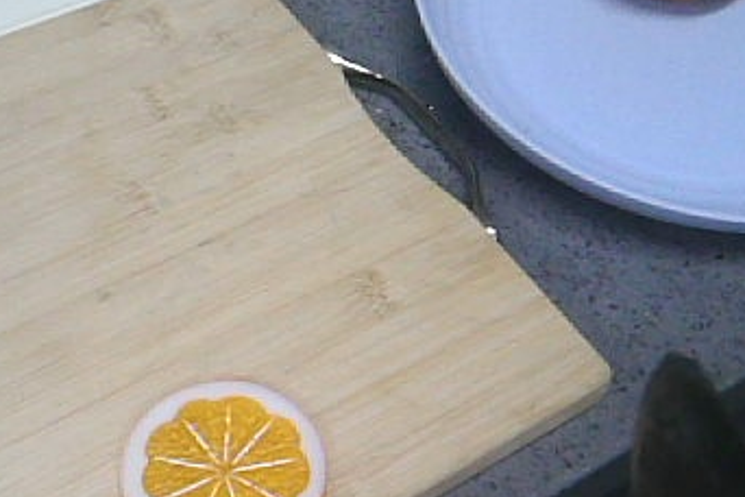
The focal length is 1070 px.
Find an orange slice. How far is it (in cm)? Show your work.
Pixel: (223, 482)
Endpoints: (123, 475), (323, 475)
Size in the image = 323 - 123 = 200 px
Real size: about 5.7 cm
Depth = focal length * real size / size in the image = 1070 * 5.7 / 200 = 30.5 cm
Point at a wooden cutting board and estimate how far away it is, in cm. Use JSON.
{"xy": [120, 203], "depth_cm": 36.7}
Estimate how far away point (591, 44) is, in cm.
43.9
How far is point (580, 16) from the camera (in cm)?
44.9
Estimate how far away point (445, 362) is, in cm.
33.2
